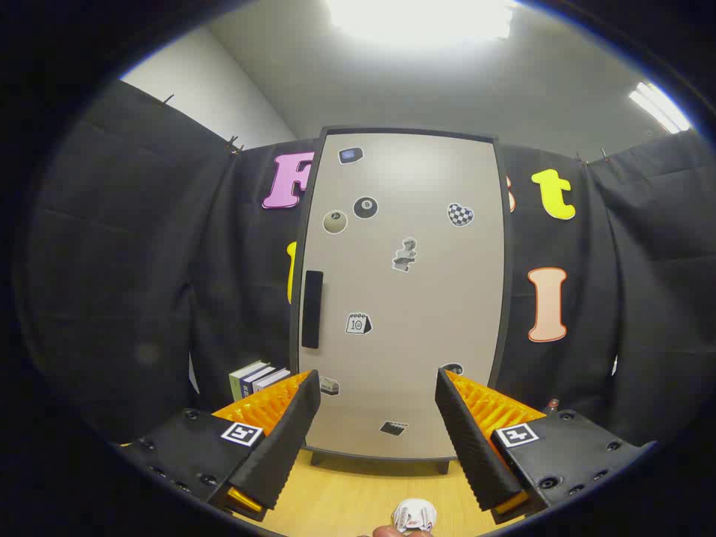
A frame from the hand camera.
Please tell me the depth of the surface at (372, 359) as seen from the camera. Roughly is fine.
Somewhere near 39 cm.
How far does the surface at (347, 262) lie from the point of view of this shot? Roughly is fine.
41 cm.
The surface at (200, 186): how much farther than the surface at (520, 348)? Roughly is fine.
I'd say 21 cm.
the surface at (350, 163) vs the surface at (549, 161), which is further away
The surface at (549, 161) is the more distant one.
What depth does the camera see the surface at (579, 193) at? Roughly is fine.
Looks like 72 cm.
